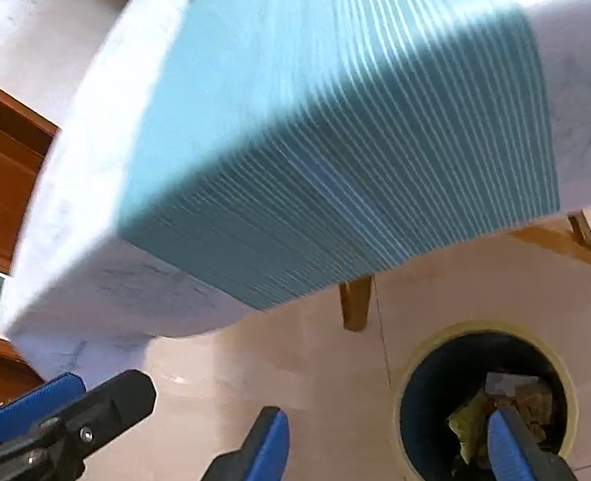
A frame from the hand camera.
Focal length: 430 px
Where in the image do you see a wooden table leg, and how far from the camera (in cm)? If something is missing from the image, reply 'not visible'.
(356, 303), 69.0 centimeters

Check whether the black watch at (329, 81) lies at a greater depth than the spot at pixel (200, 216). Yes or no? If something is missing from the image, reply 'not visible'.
not visible

